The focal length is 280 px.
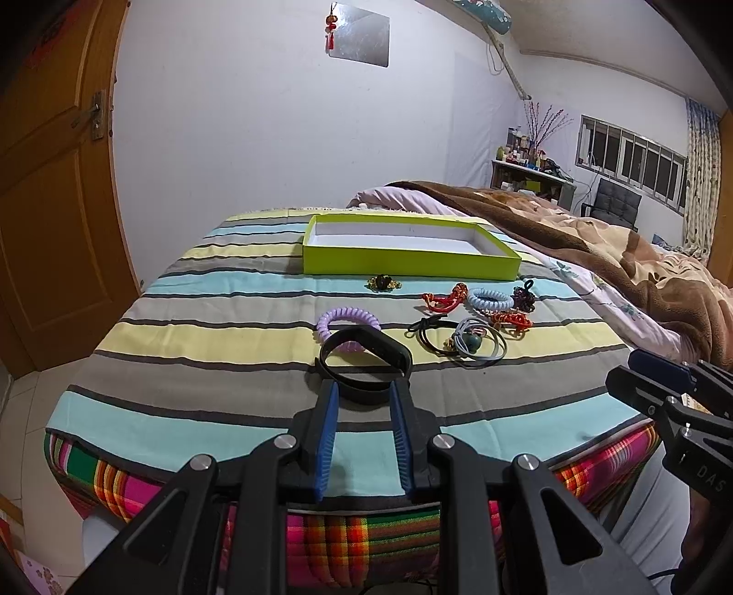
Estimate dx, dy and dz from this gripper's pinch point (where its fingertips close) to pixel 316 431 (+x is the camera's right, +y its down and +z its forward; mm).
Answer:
(-14, 2, -47)

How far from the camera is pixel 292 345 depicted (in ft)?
0.71

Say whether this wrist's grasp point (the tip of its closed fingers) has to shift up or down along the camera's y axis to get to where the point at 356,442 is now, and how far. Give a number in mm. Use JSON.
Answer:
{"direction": "down", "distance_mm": 38}

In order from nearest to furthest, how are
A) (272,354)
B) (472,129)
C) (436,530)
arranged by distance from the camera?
(436,530) < (272,354) < (472,129)

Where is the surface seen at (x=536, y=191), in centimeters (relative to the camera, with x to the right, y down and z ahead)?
(157.2, -111.2, 201.5)

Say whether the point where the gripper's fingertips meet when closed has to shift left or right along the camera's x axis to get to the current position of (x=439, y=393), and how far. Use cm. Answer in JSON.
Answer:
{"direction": "right", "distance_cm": 5.3}

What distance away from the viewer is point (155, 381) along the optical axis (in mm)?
167

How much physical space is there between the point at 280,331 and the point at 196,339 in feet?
0.25

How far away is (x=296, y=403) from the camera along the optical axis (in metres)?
0.17

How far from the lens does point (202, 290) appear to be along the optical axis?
0.28 m

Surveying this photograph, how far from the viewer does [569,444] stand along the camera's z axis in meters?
0.14

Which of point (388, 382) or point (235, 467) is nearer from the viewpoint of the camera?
point (235, 467)

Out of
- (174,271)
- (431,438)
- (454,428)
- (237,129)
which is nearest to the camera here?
(431,438)

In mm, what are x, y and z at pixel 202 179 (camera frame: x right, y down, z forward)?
(-731, -620, 1031)

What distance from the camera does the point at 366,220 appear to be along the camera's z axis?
0.43 metres

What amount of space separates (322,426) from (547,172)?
2.67 metres

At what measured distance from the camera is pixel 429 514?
113 mm

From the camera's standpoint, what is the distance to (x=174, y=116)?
79.1cm

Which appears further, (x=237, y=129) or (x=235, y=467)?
(x=237, y=129)

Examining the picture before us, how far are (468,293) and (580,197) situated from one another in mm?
2642

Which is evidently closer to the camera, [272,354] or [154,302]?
[272,354]

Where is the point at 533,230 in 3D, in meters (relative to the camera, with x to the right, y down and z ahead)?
(0.514, -0.251, 0.707)

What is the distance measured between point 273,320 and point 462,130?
2.22 meters

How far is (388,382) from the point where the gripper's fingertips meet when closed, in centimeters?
4.7

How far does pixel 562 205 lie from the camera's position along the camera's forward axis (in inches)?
70.68

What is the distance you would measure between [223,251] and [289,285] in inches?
6.37

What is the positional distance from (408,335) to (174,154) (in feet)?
4.29
